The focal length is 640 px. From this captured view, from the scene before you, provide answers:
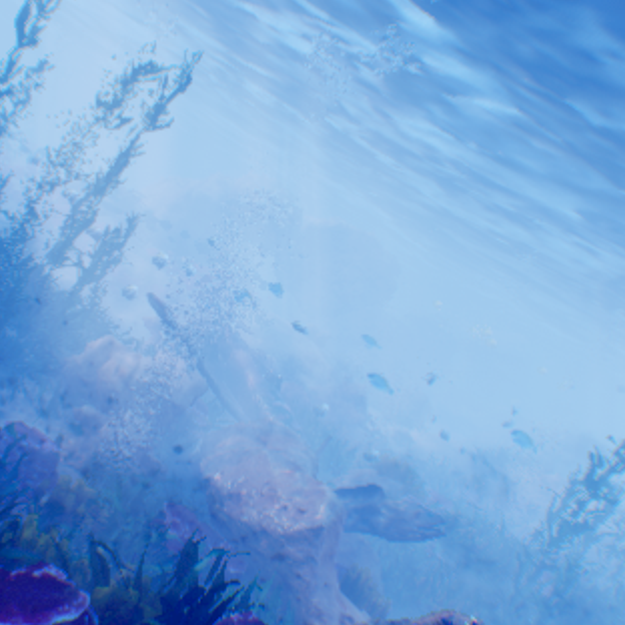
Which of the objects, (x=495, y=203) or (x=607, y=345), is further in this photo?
(x=607, y=345)

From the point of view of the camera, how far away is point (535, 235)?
3281 cm

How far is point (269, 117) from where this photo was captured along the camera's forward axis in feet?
135

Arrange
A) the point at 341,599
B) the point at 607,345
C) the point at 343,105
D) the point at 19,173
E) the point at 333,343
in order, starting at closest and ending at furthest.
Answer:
the point at 341,599, the point at 343,105, the point at 19,173, the point at 333,343, the point at 607,345

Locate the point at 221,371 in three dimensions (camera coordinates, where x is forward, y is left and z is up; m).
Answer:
(23.35, 3.47, -2.07)

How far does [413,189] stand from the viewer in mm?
38101

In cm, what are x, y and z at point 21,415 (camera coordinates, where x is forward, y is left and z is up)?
(1376, 655, -227)

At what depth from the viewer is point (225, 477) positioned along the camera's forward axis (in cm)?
1342

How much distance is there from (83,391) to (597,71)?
13905mm

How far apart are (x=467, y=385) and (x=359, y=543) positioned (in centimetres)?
5045

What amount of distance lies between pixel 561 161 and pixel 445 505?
12037 mm

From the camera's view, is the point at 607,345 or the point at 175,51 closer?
the point at 175,51

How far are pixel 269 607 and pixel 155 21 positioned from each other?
31.2m

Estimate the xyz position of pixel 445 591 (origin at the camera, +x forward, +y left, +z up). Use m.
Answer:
(17.91, -3.30, -7.21)

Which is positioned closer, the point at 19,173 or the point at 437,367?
the point at 19,173

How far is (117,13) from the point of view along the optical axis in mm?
36153

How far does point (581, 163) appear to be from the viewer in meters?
20.8

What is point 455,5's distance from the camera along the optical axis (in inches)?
605

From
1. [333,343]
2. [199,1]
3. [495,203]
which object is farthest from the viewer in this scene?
[333,343]

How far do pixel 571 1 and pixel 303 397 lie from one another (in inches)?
638

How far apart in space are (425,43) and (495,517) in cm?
1904

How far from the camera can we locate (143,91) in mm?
65784

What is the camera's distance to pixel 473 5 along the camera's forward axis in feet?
49.1
